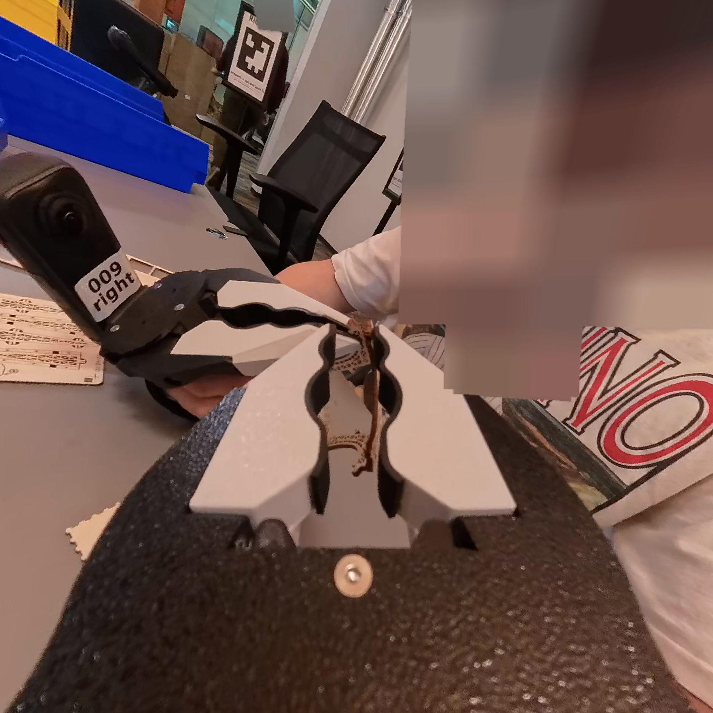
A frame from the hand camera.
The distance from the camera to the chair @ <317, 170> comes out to 50.7 inches.
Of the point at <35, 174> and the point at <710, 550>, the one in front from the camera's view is the point at <35, 174>.
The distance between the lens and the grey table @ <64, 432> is 7.6 inches.
